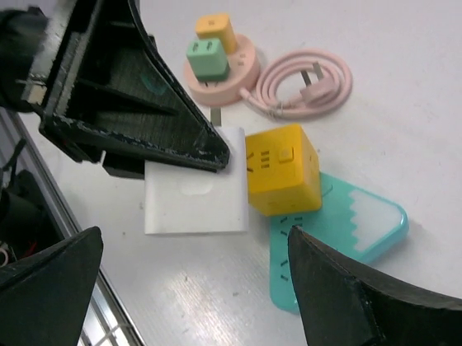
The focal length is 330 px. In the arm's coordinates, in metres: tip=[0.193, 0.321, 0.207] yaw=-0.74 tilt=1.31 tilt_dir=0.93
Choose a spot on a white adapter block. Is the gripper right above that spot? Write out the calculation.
White adapter block: pixel (187, 201)
Where the gripper would land: (267, 288)
Gap right in the picture ~ -0.005 m
Gap up in the picture ~ 0.020 m
Picture right, in the arm's axes = (cos(yaw), sin(yaw)) = (cos(-0.74), sin(-0.74)) = (0.738, -0.674)
Picture up, in the arm's axes = (-sin(yaw), cos(yaw)) = (0.674, 0.738)
Move = gap right * picture right + gap up * picture up = -0.005 * (0.738, -0.674) + 0.020 * (0.674, 0.738) = (0.010, 0.018) m
Goal = tip + move = (0.193, 0.321) + (0.010, 0.018) = (0.203, 0.339) m
Length of the move = sqrt(0.010**2 + 0.018**2) = 0.021 m
Lined up (within 0.02 m)? 0.021 >= 0.02, so no
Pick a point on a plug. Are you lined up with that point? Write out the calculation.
Plug: pixel (325, 86)
Where the gripper would land: (267, 288)
Gap right in the picture ~ 0.079 m
Gap up in the picture ~ 0.207 m
Picture right, in the arm's axes = (cos(yaw), sin(yaw)) = (cos(-0.74), sin(-0.74)) = (0.738, -0.674)
Picture up, in the arm's axes = (-sin(yaw), cos(yaw)) = (0.674, 0.738)
Move = gap right * picture right + gap up * picture up = 0.079 * (0.738, -0.674) + 0.207 * (0.674, 0.738) = (0.198, 0.100) m
Goal = tip + move = (0.193, 0.321) + (0.198, 0.100) = (0.391, 0.421) m
Length of the move = sqrt(0.198**2 + 0.100**2) = 0.222 m
Lined up (within 0.02 m)? 0.222 >= 0.02, so no
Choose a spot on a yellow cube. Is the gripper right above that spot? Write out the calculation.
Yellow cube: pixel (283, 160)
Where the gripper would land: (267, 288)
Gap right in the picture ~ 0.032 m
Gap up in the picture ~ 0.092 m
Picture right, in the arm's axes = (cos(yaw), sin(yaw)) = (cos(-0.74), sin(-0.74)) = (0.738, -0.674)
Picture up, in the arm's axes = (-sin(yaw), cos(yaw)) = (0.674, 0.738)
Move = gap right * picture right + gap up * picture up = 0.032 * (0.738, -0.674) + 0.092 * (0.674, 0.738) = (0.086, 0.046) m
Goal = tip + move = (0.193, 0.321) + (0.086, 0.046) = (0.279, 0.367) m
Length of the move = sqrt(0.086**2 + 0.046**2) = 0.098 m
Lined up (within 0.02 m)? 0.098 >= 0.02, so no
